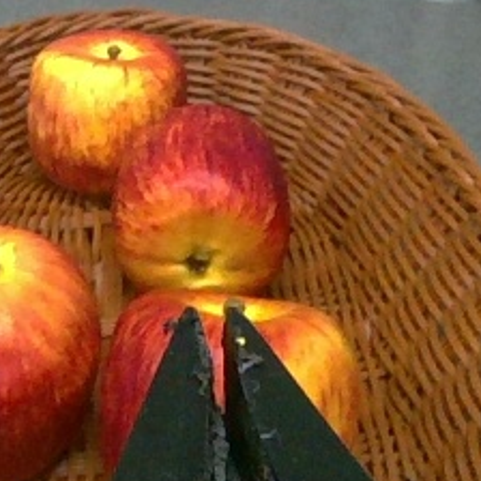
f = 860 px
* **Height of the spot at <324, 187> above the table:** 26 mm
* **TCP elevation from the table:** 161 mm
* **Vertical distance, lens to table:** 231 mm
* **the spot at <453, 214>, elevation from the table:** 57 mm
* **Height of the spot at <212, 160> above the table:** 75 mm
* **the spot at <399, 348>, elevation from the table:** 20 mm
